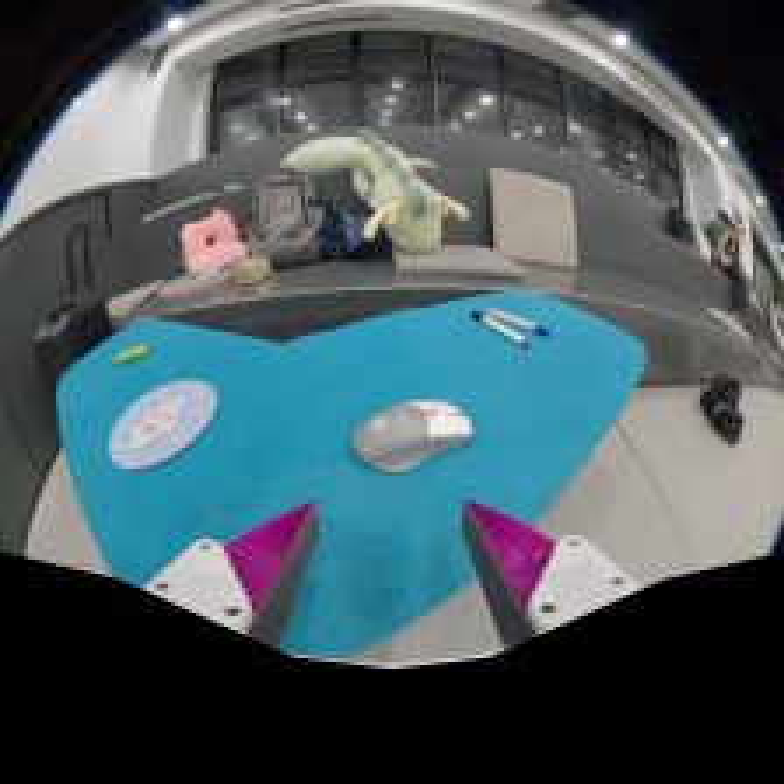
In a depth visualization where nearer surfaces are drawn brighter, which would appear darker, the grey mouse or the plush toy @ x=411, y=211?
the plush toy

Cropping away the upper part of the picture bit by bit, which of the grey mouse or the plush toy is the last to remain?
the grey mouse

